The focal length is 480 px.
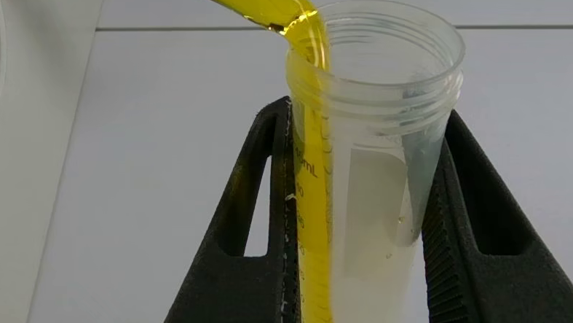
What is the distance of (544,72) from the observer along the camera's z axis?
38.1cm

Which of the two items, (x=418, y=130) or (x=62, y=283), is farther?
(x=62, y=283)

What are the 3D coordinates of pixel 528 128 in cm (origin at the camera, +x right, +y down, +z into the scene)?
(19.3, -2.6, 36.4)

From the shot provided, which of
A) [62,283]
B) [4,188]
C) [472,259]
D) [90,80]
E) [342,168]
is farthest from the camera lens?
[90,80]

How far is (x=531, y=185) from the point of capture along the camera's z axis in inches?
13.67

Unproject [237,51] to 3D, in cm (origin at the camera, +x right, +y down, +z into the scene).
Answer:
(-4.1, -9.5, 40.7)

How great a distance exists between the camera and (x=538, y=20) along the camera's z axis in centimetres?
39.9

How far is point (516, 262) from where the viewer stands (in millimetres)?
106

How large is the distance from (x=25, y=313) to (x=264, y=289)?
0.287m

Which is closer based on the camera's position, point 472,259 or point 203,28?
point 472,259

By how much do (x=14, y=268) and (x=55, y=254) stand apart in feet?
0.116

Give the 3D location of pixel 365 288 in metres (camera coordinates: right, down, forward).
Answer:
(0.027, 0.042, 0.160)

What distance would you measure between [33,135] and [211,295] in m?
0.282

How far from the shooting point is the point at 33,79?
0.335m

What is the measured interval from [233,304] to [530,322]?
6.1cm

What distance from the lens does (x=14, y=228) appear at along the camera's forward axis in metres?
0.316

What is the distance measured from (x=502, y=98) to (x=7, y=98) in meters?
0.359

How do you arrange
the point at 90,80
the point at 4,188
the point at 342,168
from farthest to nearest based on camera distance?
1. the point at 90,80
2. the point at 4,188
3. the point at 342,168

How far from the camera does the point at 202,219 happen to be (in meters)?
0.353

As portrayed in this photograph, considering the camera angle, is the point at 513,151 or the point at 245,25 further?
the point at 245,25

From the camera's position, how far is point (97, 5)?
1.409ft

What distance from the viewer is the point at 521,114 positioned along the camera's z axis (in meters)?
0.368

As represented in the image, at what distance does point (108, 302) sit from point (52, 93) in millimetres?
157
